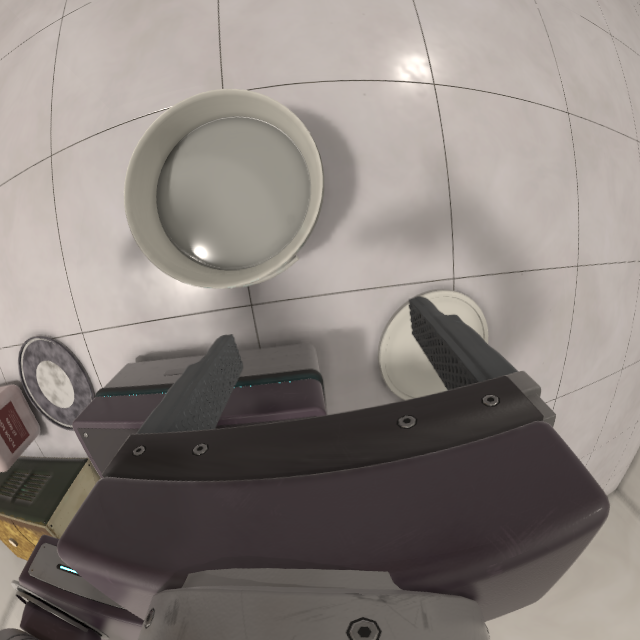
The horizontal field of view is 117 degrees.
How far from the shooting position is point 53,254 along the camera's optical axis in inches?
19.19

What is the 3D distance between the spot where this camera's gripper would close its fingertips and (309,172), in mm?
307

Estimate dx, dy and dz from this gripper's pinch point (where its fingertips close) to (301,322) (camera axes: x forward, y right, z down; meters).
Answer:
(0.400, -0.036, -0.004)

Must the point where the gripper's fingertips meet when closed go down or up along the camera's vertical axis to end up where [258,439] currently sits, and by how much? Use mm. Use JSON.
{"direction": "down", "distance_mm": 20}

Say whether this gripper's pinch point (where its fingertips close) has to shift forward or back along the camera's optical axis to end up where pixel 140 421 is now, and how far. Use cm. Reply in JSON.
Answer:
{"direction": "forward", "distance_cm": 17.0}

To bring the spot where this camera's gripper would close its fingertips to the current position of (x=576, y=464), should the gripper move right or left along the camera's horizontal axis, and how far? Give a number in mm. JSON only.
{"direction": "right", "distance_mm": 44}

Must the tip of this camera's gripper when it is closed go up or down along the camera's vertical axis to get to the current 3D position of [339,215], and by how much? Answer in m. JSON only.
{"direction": "up", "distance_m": 0.194}

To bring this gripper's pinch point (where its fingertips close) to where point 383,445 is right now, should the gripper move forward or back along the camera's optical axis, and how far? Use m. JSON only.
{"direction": "back", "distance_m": 0.125}

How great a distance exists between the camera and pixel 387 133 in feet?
1.601

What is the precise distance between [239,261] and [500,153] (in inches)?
22.12

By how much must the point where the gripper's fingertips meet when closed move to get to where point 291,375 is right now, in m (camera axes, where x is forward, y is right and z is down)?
(0.260, -0.043, 0.071)

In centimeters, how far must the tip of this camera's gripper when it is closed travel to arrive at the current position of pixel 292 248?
20.8

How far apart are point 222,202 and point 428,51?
1.678ft

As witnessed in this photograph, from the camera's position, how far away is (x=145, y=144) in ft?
1.005

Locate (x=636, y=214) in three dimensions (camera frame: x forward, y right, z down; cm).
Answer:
(57.3, 99.0, -33.0)

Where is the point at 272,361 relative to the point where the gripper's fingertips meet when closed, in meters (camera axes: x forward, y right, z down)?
(0.315, -0.079, 0.059)

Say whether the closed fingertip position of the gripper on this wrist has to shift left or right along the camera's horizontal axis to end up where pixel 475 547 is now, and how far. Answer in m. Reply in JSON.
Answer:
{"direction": "right", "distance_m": 0.021}

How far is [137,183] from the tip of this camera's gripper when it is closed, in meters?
0.339

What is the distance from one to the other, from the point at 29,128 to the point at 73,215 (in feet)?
0.920

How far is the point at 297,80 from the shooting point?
0.443m
